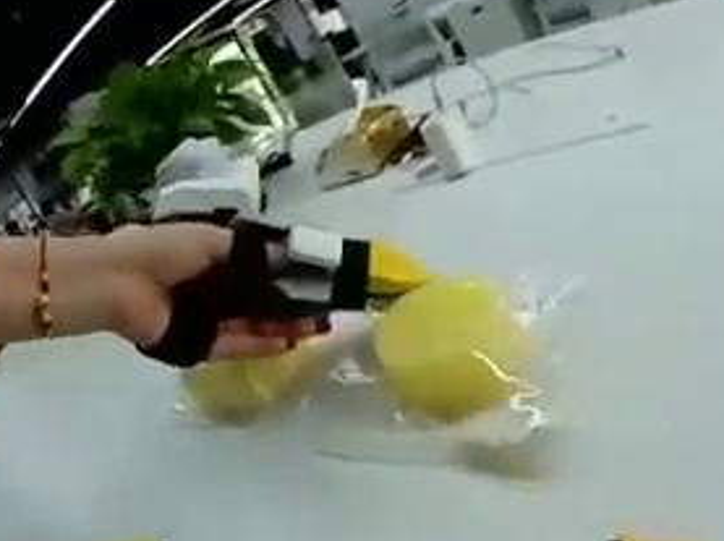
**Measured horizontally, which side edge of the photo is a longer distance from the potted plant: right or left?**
right

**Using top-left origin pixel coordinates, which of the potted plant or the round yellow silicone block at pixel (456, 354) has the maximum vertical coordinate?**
the round yellow silicone block

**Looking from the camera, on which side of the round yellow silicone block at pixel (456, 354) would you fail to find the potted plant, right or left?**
right

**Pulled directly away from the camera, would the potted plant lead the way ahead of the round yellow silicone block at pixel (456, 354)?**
yes

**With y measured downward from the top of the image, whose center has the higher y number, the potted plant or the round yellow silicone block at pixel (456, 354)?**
the round yellow silicone block

